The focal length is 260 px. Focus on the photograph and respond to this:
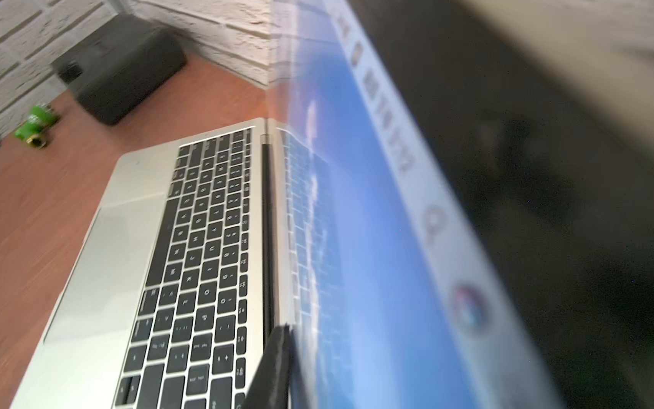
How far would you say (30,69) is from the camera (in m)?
0.52

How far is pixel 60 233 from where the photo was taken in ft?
1.04

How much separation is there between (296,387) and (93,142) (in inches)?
20.84

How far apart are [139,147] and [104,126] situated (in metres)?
0.14

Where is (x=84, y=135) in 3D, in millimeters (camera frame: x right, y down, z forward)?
(-442, -116, 424)

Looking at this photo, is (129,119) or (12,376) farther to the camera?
(129,119)

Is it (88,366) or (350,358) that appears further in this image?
(88,366)

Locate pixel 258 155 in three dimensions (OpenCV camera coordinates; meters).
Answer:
(-0.082, -0.054, 0.292)

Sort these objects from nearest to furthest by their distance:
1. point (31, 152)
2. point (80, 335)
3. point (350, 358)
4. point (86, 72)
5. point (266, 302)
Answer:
point (350, 358), point (266, 302), point (80, 335), point (86, 72), point (31, 152)

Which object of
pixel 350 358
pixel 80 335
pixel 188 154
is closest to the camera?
pixel 350 358

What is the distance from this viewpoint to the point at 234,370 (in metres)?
0.20

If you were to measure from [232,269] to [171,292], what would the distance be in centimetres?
6.3

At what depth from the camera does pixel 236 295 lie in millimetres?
222

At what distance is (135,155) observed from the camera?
0.35 meters

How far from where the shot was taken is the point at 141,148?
0.36 metres

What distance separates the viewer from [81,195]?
34.5 centimetres

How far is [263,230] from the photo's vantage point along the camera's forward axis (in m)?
0.25

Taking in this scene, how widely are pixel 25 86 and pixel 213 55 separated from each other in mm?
514

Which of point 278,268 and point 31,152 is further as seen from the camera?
point 31,152

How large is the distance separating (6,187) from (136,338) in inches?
18.69

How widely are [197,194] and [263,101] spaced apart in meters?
0.15

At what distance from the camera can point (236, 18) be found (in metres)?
0.31

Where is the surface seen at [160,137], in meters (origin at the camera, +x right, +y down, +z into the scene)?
(-0.251, -0.094, 0.363)
